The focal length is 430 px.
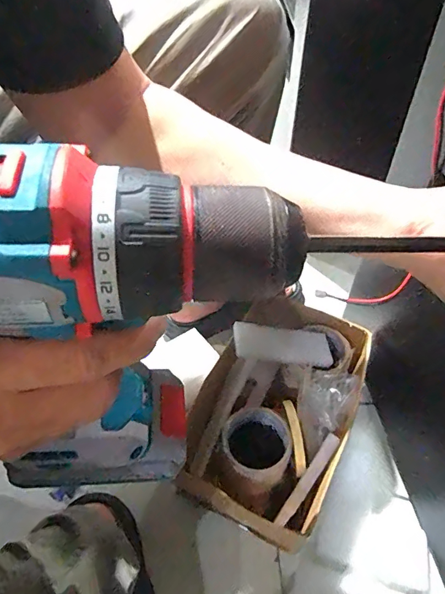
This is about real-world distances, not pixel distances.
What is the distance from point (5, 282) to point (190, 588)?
0.538 meters

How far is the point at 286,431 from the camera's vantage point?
553 millimetres

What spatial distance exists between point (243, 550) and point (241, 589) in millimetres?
42

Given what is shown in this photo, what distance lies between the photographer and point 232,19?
1.295 feet

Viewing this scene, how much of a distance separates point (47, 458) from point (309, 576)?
0.397 m

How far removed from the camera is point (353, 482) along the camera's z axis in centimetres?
59.7

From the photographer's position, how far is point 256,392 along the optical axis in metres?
0.666

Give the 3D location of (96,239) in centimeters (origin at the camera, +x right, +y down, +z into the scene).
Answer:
(-3.7, -1.7, 12.8)

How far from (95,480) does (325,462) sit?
345 millimetres

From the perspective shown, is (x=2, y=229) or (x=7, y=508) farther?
(x=7, y=508)

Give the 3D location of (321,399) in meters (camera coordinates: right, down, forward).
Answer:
(0.130, 0.135, 0.567)

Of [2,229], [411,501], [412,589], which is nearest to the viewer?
[2,229]

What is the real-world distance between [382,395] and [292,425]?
0.178 m

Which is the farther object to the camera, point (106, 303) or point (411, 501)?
point (411, 501)

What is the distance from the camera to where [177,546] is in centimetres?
55.3

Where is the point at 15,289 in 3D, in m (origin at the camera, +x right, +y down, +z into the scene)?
(-0.061, -0.002, 0.127)

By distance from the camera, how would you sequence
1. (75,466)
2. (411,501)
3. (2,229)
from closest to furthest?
(2,229) → (75,466) → (411,501)

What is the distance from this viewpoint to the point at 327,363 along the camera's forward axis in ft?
2.021

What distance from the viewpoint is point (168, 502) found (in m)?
0.583

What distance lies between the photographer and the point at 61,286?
13.0 centimetres

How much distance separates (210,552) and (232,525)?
0.136ft

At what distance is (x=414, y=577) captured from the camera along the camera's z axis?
0.526 meters
